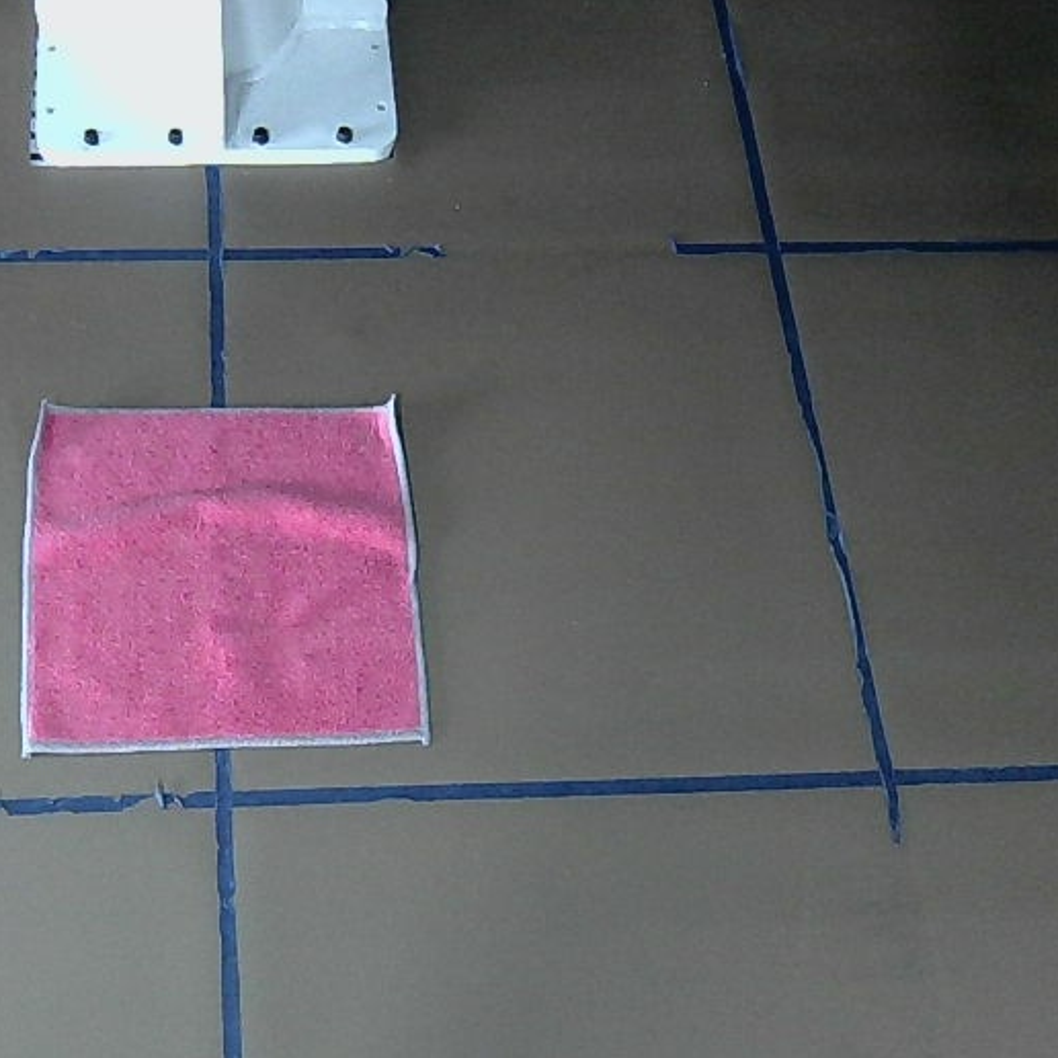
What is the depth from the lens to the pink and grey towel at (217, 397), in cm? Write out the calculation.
Edge pixels: (44, 400), (390, 394)
True span ~ 23.0 cm
Apparent span = sqrt((390 - 44)**2 + (400 - 394)**2) = 346 px
Focal length ~ 1420 px
Depth = focal length * true span / apparent span = 1420 * 23.0 / 346 = 94.4 cm
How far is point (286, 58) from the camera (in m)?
1.053
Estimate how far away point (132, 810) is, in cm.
82.8
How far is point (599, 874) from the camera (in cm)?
82.3
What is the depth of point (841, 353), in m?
0.987
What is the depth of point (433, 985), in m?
0.796
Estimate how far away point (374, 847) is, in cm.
82.4
